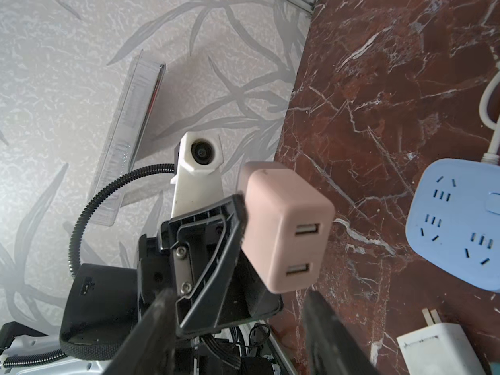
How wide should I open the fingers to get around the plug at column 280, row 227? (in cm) 3.7
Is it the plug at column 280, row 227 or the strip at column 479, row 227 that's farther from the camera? strip
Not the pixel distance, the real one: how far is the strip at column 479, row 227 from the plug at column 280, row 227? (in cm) 23.5
